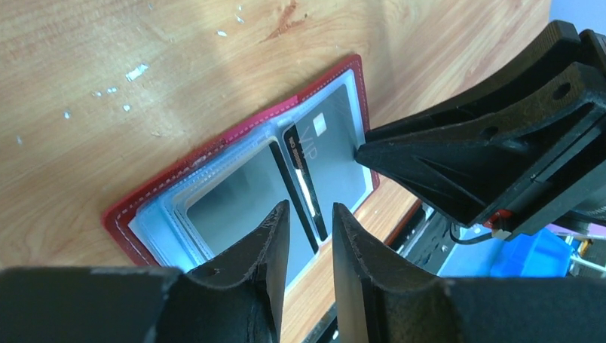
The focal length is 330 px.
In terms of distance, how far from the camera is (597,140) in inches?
5.08

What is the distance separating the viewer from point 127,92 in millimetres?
118

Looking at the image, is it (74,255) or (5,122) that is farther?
(74,255)

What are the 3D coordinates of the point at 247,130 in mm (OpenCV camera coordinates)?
(-26, -20, 155)

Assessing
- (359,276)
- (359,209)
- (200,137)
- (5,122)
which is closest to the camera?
(359,276)

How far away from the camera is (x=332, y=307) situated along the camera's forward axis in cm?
26.5

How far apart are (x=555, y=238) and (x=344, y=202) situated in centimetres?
69.2

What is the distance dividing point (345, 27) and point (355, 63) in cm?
2.1

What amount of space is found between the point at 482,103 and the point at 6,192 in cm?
20.6

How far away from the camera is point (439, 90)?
0.289m

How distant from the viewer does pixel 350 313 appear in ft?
0.261

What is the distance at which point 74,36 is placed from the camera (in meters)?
0.104

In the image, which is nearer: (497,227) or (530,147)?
(530,147)

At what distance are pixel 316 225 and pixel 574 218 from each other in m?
0.146

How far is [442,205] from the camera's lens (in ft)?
0.637

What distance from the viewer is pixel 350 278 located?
80 mm

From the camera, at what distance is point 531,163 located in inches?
5.71

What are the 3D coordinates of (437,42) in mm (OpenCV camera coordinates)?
(112, -107, 265)

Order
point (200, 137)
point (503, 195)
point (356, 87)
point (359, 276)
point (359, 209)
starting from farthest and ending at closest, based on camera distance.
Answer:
point (359, 209)
point (356, 87)
point (503, 195)
point (200, 137)
point (359, 276)

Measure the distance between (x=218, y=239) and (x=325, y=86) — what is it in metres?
0.096

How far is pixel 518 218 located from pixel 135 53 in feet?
0.647

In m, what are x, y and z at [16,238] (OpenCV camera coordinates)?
(-0.092, 0.022, 0.107)

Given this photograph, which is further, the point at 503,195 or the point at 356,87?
the point at 356,87
